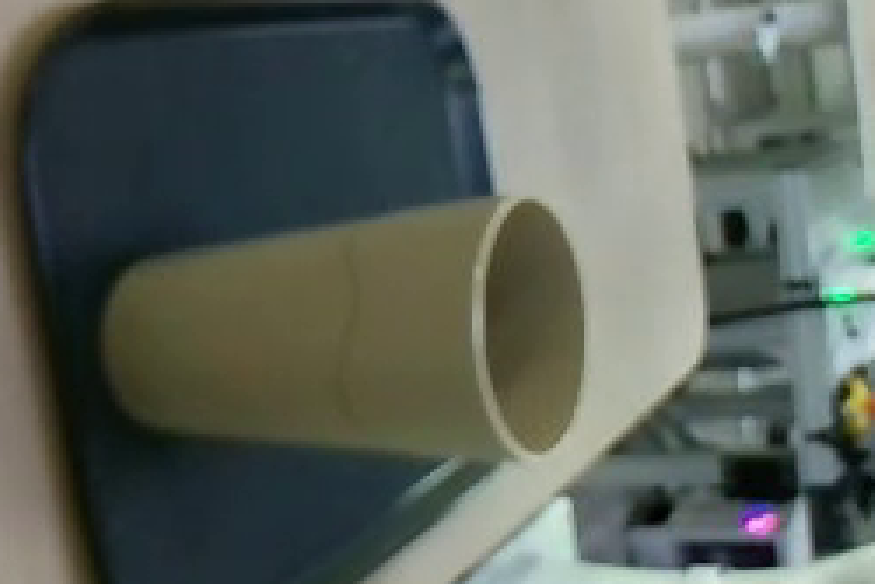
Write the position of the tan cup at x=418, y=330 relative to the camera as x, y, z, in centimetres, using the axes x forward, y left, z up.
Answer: (37.1, 0.5, -1.7)
